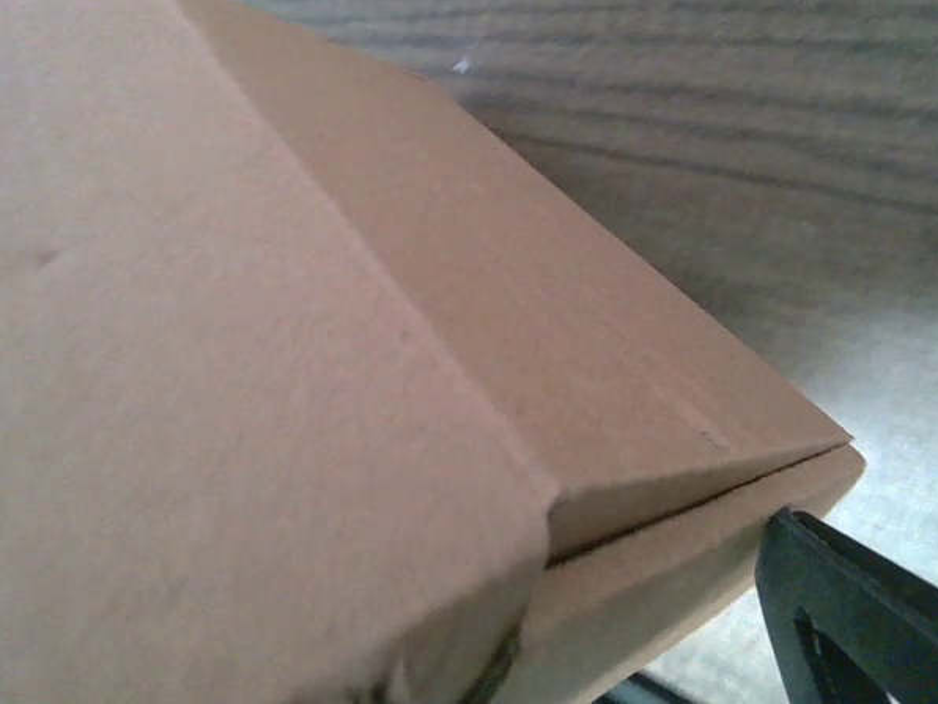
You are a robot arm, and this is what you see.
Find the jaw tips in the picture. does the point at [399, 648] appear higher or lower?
lower
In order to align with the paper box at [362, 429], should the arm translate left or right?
left
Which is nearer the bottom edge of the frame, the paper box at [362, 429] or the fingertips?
the fingertips
